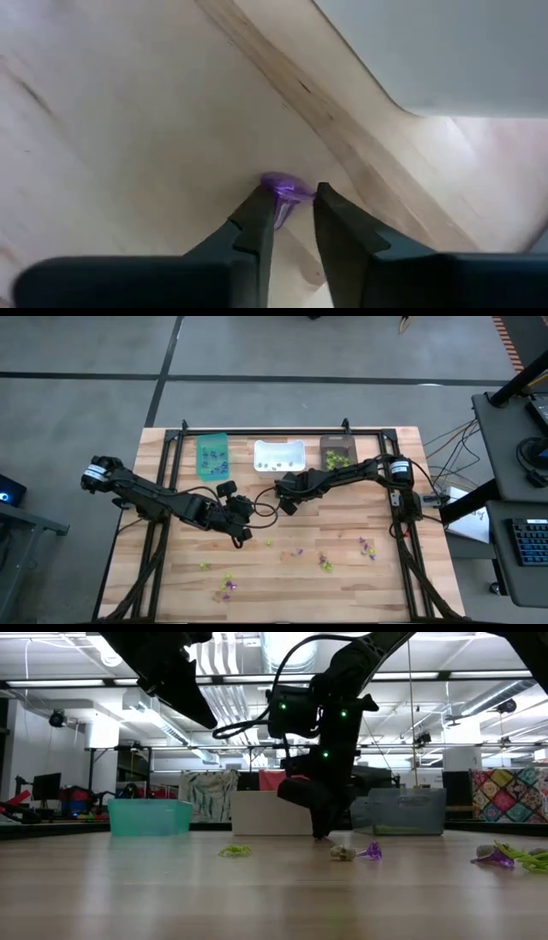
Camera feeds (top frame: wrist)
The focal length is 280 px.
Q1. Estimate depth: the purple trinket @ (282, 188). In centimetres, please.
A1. 8.7 cm.

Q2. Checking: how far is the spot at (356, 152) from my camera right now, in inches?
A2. 3.7 in.

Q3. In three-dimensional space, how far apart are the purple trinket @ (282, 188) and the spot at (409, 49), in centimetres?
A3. 6.0 cm.

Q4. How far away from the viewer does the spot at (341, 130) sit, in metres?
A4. 0.092 m.

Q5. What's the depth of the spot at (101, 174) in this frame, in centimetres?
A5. 7.7 cm.

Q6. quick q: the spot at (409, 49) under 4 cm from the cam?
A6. No.

